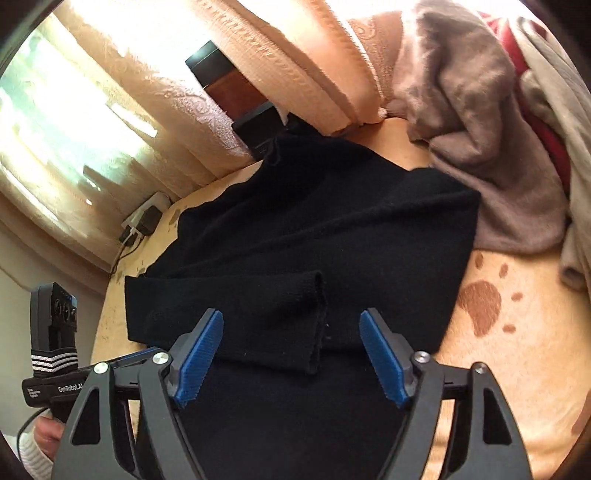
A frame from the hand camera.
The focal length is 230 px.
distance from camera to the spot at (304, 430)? 12.5 cm
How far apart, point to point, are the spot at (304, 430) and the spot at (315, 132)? 28.5 cm
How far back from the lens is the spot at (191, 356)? 7.2 cm
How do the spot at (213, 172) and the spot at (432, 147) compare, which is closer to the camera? the spot at (432, 147)
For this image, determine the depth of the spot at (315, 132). 23.1 cm
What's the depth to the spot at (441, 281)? 12.9 cm
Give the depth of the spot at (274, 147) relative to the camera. 21.4 cm
